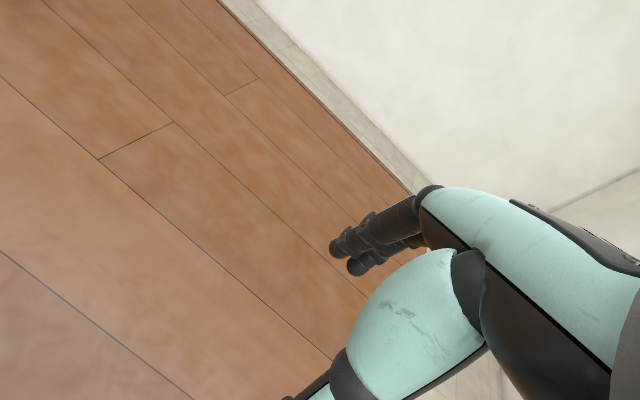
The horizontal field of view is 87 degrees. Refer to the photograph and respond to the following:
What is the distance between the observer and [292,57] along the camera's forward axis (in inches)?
106.09

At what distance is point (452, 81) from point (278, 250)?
255.9 cm

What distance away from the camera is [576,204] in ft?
8.961

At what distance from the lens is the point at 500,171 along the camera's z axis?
2858 mm

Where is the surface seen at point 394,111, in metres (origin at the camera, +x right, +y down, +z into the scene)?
(0.634, -0.753, 2.892)

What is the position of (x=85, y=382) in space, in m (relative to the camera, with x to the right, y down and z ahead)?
(-0.210, 0.163, 0.304)

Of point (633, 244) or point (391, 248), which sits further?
point (633, 244)

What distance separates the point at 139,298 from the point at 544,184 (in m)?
3.178

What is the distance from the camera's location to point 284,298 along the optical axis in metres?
0.485

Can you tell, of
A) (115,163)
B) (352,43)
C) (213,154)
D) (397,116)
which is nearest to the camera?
(115,163)

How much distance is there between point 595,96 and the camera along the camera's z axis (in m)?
2.367

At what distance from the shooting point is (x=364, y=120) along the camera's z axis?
292.4 centimetres

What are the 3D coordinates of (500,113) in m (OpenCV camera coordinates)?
(1.394, -0.668, 2.625)

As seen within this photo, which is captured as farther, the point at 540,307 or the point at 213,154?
the point at 213,154

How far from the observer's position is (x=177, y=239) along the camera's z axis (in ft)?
1.414

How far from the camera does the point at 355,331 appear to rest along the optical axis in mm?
85

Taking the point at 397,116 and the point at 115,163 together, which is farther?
the point at 397,116

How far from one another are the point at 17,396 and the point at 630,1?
3093mm

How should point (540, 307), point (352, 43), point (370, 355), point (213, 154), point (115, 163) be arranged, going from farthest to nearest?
point (352, 43) → point (213, 154) → point (115, 163) → point (370, 355) → point (540, 307)

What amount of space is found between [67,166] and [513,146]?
2.991 meters

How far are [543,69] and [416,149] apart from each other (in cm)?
105.6

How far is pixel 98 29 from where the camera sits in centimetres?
53.3

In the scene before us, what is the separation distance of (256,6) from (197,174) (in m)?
2.763
